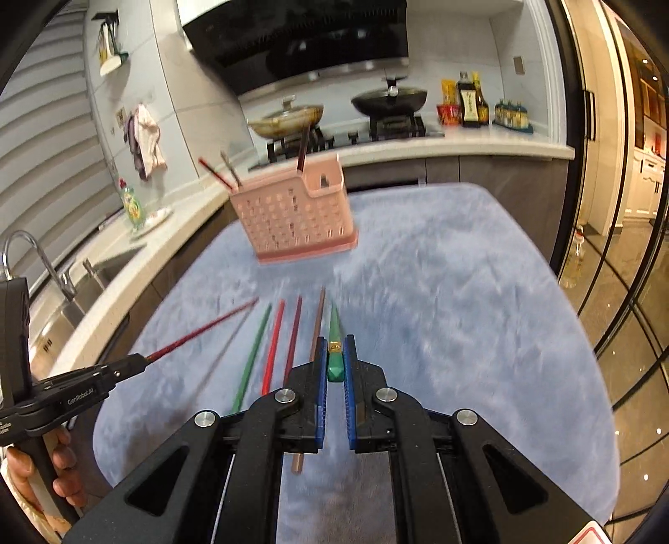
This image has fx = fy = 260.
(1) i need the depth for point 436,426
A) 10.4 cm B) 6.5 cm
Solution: B
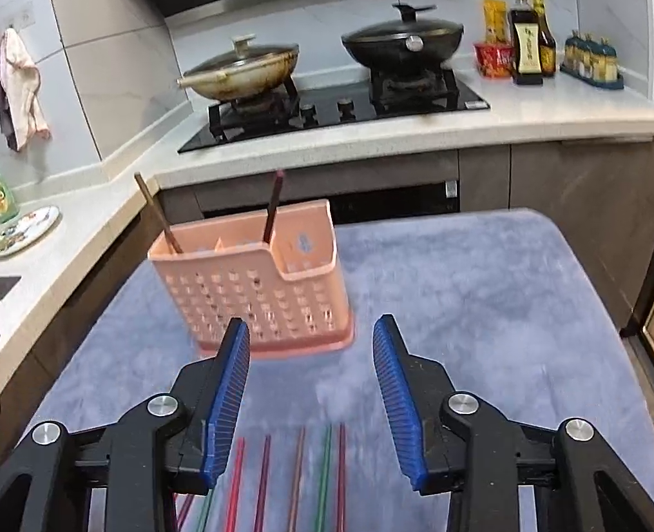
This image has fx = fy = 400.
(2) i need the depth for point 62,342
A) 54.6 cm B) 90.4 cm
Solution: A
